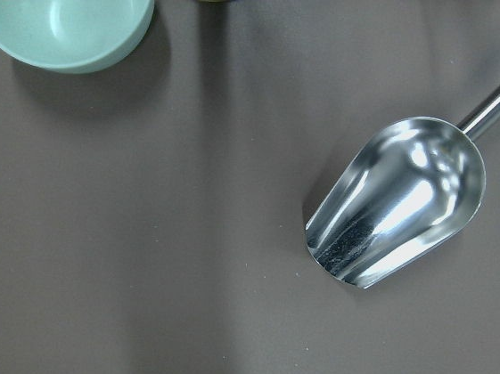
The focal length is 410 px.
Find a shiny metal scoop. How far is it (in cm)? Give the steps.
Position in the image: (397, 201)
Edge pixels: (414, 117), (475, 212)
Span in pixels = sqrt((475 - 414)^2 + (212 - 117)^2) = 113 px
Physical span: about 8.6 cm
Distance from the camera = focal length * physical span / span in pixels = 410 * 8.6 / 113 = 31.2 cm
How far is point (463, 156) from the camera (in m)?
0.311
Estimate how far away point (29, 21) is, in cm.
33.0
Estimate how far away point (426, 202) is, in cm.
32.9
